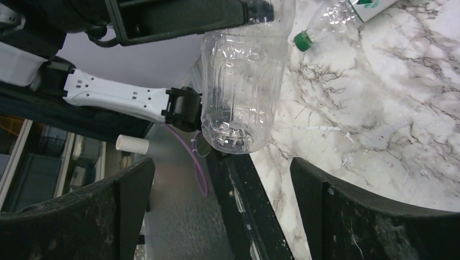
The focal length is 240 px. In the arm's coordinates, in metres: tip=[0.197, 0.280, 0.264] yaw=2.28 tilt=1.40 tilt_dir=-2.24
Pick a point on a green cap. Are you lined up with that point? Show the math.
Green cap: pixel (302, 41)
Going straight down, the gripper lands at: (369, 199)
Gap right in the picture ≈ -0.028 m
Gap up in the picture ≈ 0.260 m
Picture right, in the arm's axes = (cos(yaw), sin(yaw)) = (cos(2.28), sin(2.28)) = (-0.651, 0.759)
Picture up, in the arm's axes = (-sin(yaw), cos(yaw)) = (-0.759, -0.651)
Move = gap right × picture right + gap up × picture up = -0.028 × (-0.651, 0.759) + 0.260 × (-0.759, -0.651) = (-0.179, -0.191) m
New position = tip + move = (0.197, 0.280) + (-0.179, -0.191) = (0.018, 0.089) m
Length of the move = √((-0.179)² + (-0.191)²) = 0.262 m
Lined up (within 0.02 m)? 0.262 ≥ 0.02, so no
